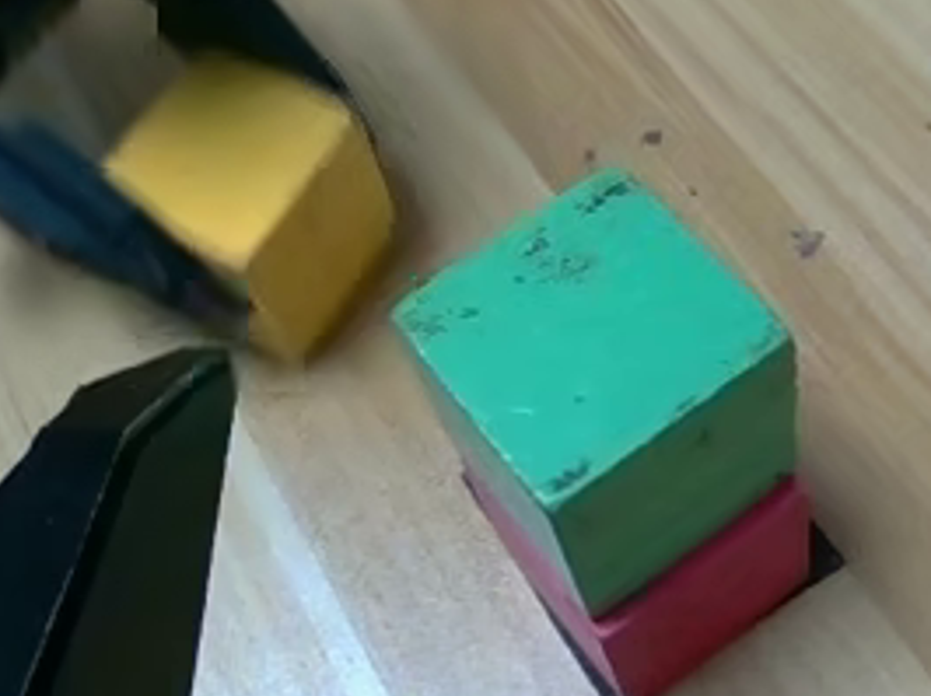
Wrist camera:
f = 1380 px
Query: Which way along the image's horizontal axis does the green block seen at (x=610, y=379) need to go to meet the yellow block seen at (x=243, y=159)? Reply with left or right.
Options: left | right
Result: left
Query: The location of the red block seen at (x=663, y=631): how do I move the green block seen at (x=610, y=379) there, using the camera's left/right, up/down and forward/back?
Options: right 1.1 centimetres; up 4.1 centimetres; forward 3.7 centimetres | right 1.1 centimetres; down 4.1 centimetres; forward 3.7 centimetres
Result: right 1.1 centimetres; down 4.1 centimetres; forward 3.7 centimetres
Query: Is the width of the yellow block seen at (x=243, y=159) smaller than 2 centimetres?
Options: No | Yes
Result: No
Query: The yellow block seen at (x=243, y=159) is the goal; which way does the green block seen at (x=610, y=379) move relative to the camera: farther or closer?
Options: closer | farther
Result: farther
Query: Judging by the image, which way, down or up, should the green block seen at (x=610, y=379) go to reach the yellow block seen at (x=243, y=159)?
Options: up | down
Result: up
